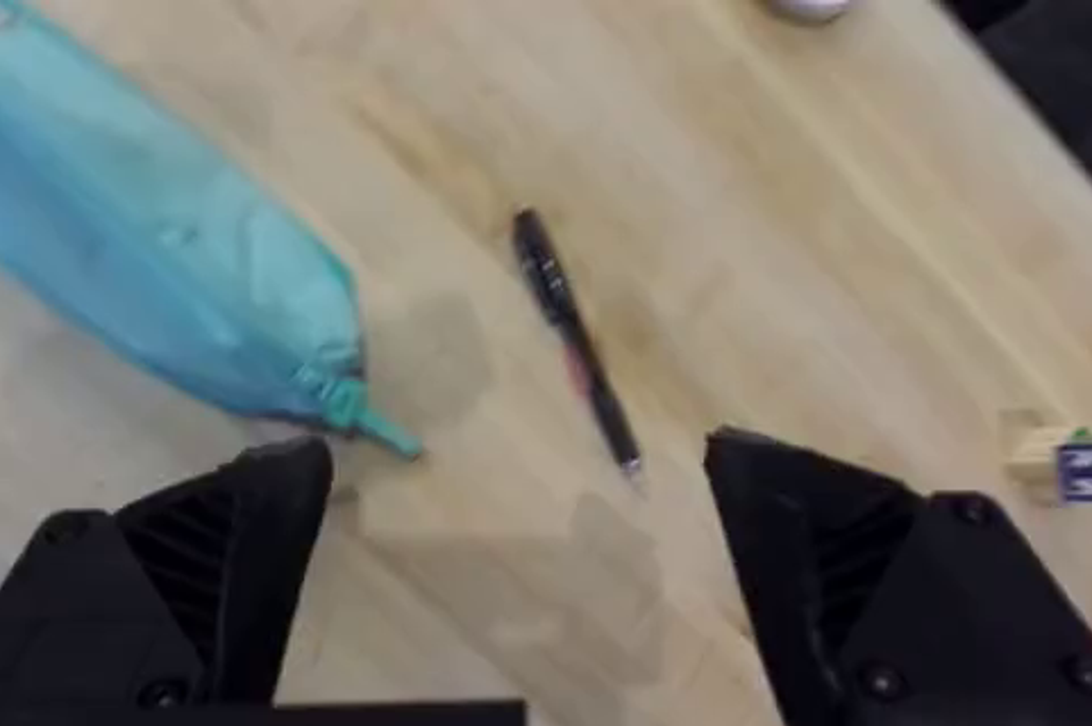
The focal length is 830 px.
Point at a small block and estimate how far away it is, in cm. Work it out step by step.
Location: (1072, 461)
Opposite edges: (1086, 432), (1086, 502)
Apparent size = 502 - 432 = 70 px
Real size ≈ 3.5 cm
Depth = focal length * real size / apparent size = 830 * 3.5 / 70 = 41.5 cm
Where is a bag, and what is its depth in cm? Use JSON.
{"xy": [76, 193], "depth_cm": 25.6}
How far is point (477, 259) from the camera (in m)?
0.39
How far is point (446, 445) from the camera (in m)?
0.37
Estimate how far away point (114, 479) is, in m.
0.33
